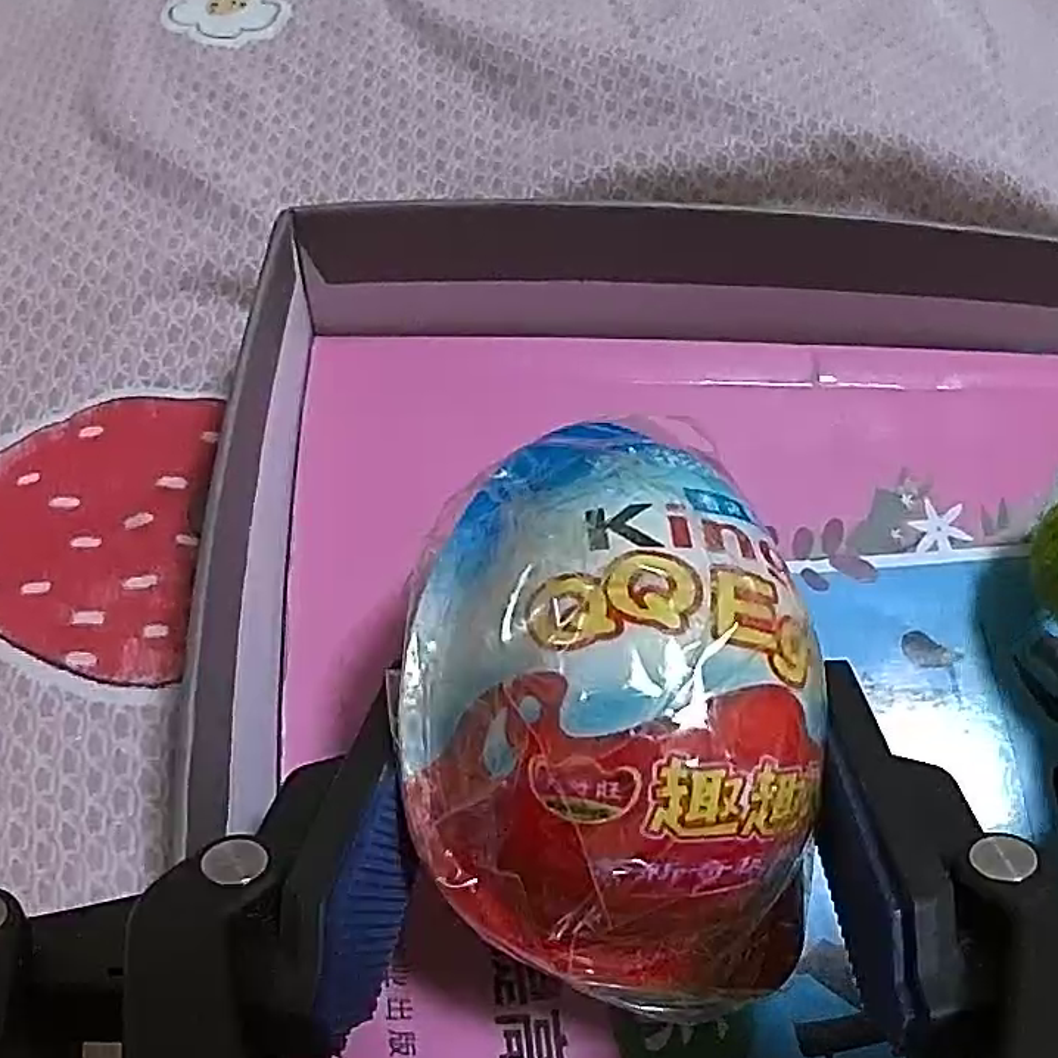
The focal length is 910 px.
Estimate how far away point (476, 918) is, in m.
0.089
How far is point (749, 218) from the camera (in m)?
0.161
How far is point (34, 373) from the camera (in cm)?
14.7
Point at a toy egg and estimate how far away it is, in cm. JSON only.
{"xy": [613, 668], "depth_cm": 8.8}
